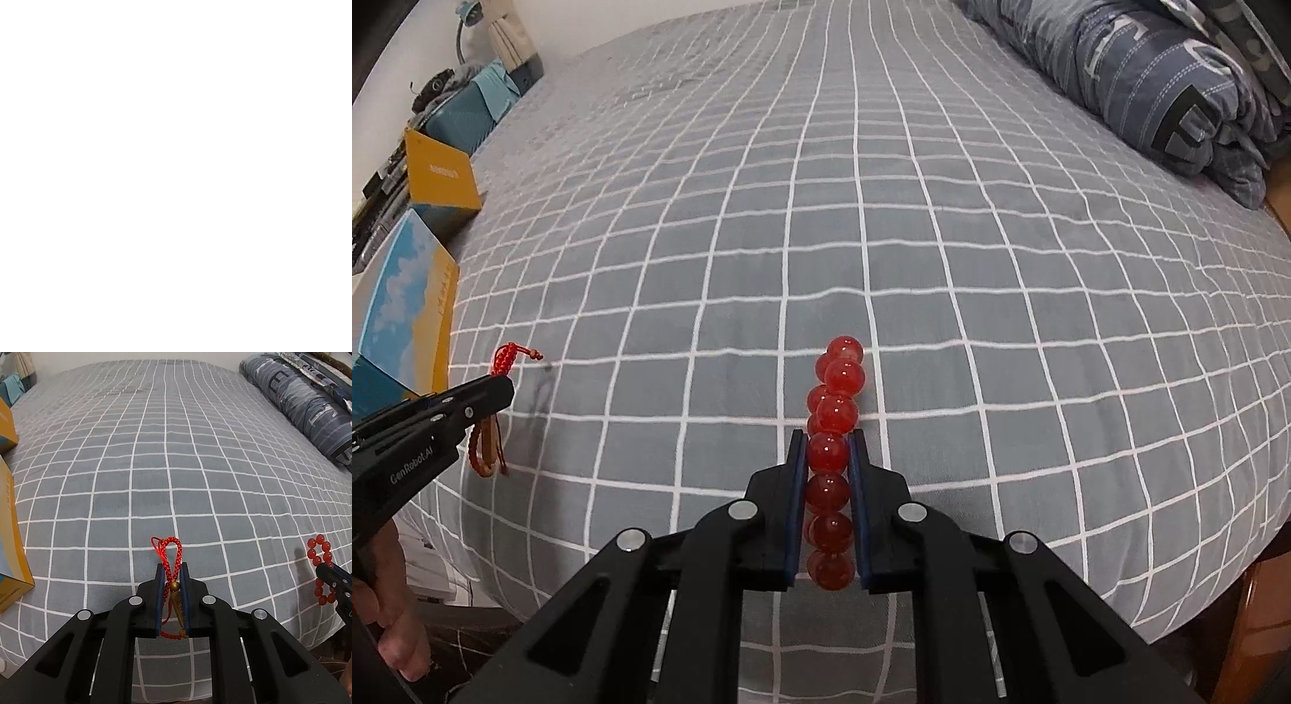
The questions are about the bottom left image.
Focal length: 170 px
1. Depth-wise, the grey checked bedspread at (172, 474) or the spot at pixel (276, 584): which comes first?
spot at pixel (276, 584)
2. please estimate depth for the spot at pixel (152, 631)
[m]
0.060
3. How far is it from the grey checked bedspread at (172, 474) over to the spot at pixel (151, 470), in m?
0.030
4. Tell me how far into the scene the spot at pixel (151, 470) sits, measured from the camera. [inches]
8.4
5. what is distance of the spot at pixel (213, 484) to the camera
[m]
0.216
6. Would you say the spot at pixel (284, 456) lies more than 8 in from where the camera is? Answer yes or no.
Yes.
